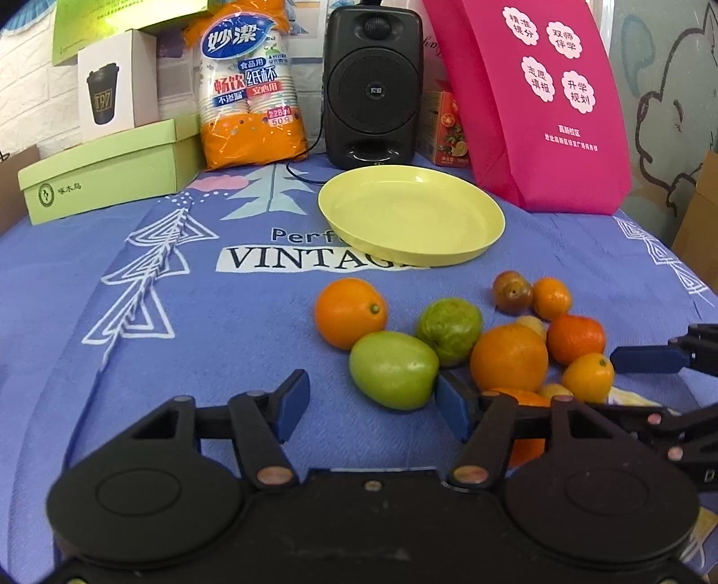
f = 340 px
Estimate the distance from the camera to the spot at [353, 413]. Measure in centimetres.
Answer: 17.7
Estimate the distance from the camera to the spot at [383, 383]. Measure in centimetres.
Answer: 15.6
Estimate the distance from the camera to the pink bag at [551, 103]. Measure in centimetres.
Answer: 38.7
Estimate the distance from the camera to the empty yellow plate at [448, 257]. Measure in centimetres.
Answer: 28.4
